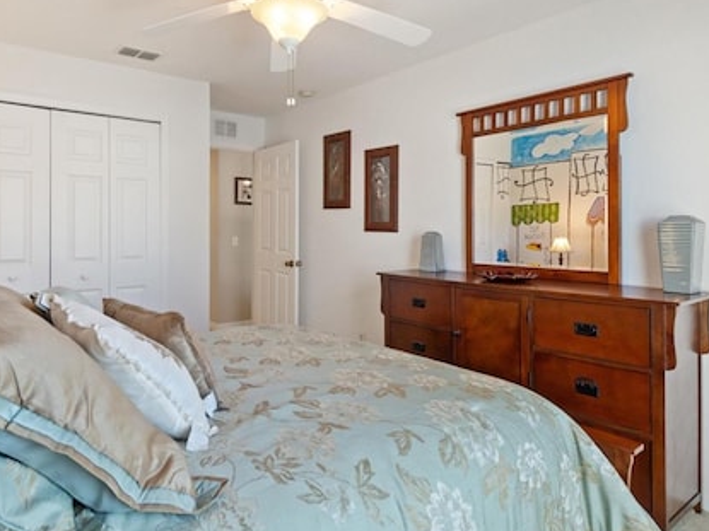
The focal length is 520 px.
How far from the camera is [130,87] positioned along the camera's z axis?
355 cm

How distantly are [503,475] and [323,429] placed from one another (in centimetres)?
45

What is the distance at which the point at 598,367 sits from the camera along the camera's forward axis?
2452 millimetres

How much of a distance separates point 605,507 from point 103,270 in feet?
10.6

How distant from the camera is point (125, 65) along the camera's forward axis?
3461mm

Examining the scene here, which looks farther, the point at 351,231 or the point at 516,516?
the point at 351,231

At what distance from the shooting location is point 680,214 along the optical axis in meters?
2.66

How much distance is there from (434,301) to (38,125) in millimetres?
2821

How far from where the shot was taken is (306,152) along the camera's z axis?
468 centimetres

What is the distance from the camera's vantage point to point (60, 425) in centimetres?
76

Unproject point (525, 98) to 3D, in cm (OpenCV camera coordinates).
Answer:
(98, -99, 315)

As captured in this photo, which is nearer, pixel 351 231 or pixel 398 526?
pixel 398 526

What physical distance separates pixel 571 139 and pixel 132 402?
2697 millimetres

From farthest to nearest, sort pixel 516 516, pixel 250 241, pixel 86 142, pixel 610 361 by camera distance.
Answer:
1. pixel 250 241
2. pixel 86 142
3. pixel 610 361
4. pixel 516 516

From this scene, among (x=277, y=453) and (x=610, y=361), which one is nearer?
(x=277, y=453)

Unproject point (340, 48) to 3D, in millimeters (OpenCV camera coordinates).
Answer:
(-102, -1425, 3310)

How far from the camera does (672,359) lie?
2.28 m

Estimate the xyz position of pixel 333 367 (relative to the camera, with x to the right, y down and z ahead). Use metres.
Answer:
(-0.08, 0.33, 1.73)

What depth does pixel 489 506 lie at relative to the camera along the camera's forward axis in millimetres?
1277

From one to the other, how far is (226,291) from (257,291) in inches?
52.7

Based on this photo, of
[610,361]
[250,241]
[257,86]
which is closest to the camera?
[610,361]

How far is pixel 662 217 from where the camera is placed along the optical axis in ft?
8.90

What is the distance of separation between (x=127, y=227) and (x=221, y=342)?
6.69ft
